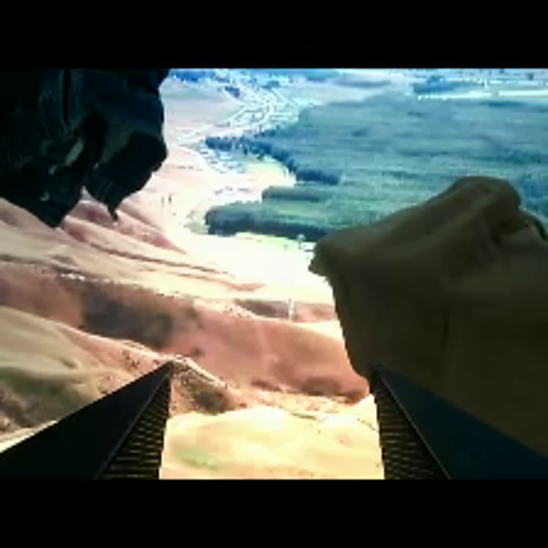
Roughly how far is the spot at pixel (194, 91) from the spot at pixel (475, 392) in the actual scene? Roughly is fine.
15in

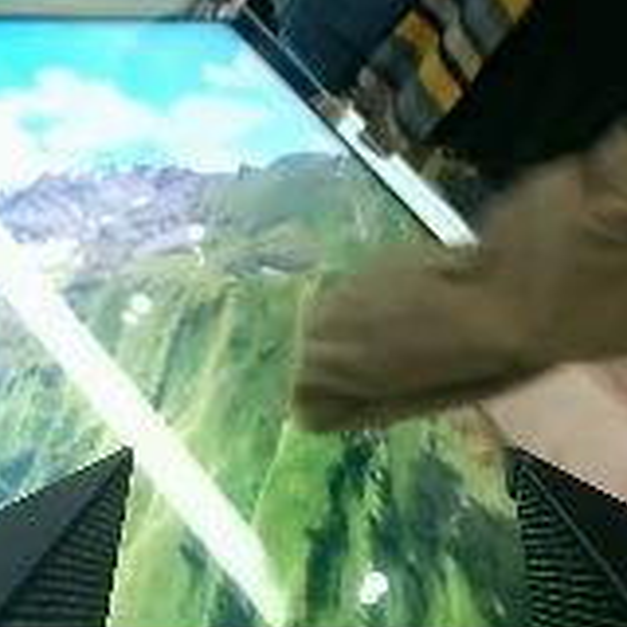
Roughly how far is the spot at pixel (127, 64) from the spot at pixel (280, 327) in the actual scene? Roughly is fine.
15in

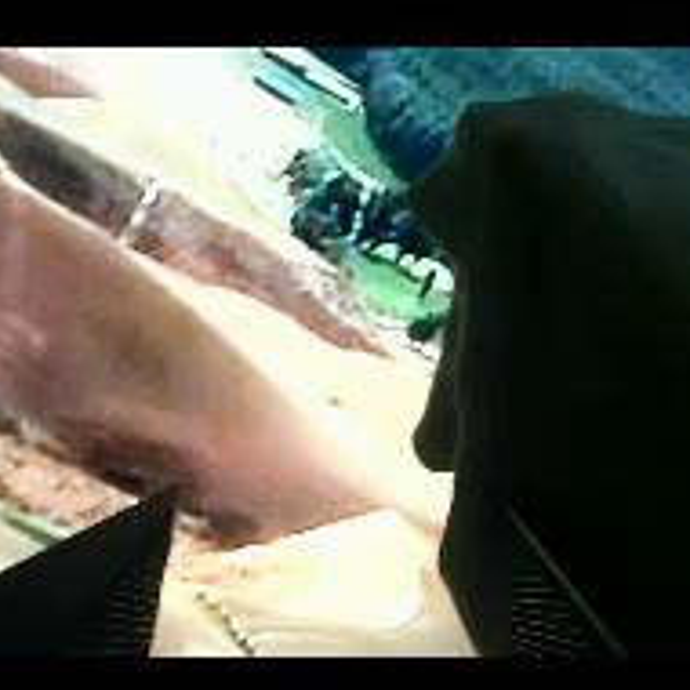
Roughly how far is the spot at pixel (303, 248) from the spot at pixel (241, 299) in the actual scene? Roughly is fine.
1in

